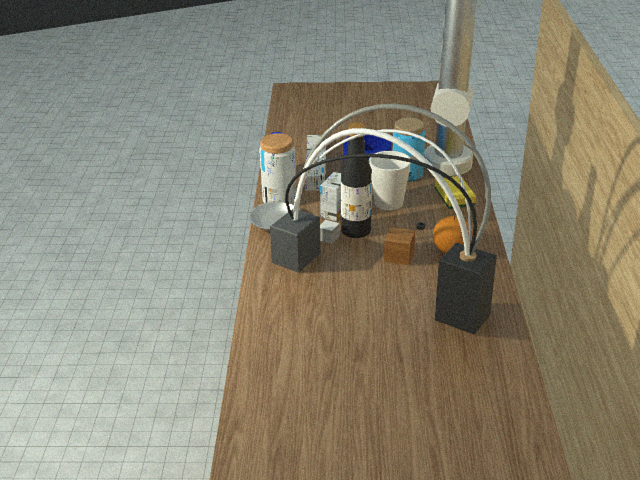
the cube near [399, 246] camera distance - 1.63 m
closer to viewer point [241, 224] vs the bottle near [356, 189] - the bottle near [356, 189]
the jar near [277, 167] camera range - 1.77 m
